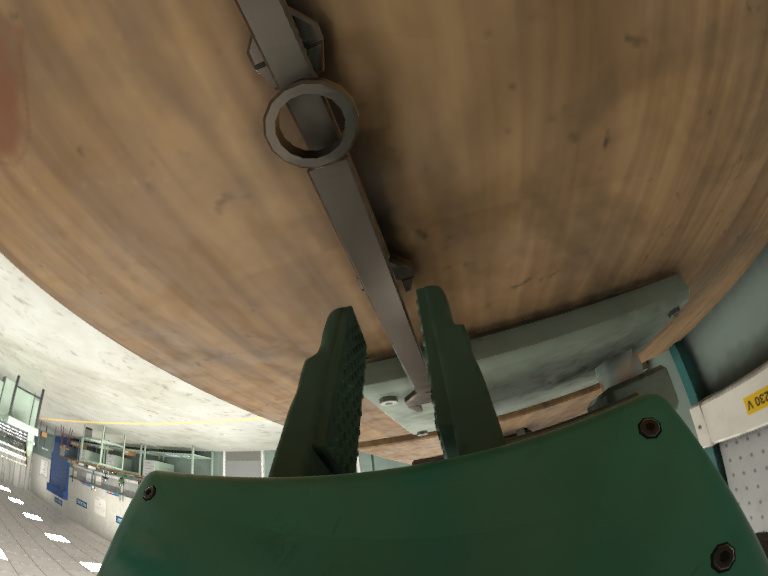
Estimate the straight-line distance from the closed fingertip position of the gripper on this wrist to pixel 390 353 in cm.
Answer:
10.1

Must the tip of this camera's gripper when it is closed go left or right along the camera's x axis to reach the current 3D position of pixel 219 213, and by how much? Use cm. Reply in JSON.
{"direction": "left", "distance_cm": 6.9}

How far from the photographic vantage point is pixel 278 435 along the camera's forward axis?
437.5 centimetres

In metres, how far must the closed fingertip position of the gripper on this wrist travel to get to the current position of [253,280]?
0.069

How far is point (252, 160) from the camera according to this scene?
99mm

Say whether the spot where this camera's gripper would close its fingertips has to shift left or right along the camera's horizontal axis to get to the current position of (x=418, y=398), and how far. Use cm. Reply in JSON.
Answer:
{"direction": "right", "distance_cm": 2.2}

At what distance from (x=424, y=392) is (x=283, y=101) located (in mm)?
197

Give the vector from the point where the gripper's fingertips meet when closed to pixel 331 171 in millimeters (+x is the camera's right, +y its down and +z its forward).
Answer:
(-18, -41, -57)

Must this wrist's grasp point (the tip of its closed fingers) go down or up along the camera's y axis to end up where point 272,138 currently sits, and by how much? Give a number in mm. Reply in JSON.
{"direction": "up", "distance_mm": 48}

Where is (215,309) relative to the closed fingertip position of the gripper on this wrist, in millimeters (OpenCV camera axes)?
(-100, 5, 20)

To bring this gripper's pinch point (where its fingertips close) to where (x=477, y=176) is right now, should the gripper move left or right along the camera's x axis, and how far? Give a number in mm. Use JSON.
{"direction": "right", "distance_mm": 34}

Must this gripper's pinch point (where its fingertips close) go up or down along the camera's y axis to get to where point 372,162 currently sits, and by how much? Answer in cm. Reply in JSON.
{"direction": "up", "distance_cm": 5.2}

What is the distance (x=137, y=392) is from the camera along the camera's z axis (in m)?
2.622

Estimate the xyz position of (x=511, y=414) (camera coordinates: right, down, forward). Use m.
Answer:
(0.269, 0.266, 0.600)

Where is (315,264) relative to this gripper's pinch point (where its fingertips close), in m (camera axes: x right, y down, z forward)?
(-0.035, -0.018, 0.002)

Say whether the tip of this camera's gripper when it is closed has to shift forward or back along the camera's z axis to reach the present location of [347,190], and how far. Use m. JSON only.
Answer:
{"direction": "back", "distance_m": 0.051}

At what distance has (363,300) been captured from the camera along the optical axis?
17.7 cm

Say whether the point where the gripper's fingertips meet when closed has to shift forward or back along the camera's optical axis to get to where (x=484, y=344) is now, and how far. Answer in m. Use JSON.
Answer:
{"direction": "forward", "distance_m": 0.070}
